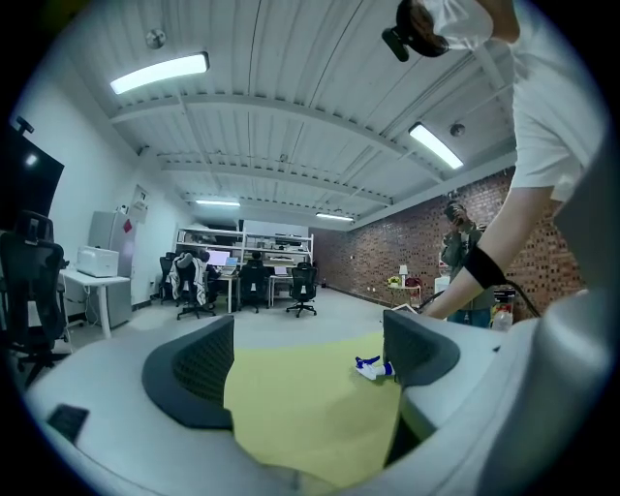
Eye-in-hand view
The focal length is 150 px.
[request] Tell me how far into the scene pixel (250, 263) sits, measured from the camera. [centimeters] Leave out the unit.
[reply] 280.1
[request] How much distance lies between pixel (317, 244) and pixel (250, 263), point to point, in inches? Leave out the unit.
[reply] 195.8
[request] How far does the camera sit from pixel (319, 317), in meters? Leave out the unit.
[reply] 2.749
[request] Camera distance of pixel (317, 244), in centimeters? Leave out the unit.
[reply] 752.1
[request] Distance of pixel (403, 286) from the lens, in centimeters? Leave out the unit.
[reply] 217.8
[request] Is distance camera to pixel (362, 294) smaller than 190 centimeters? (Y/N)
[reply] N
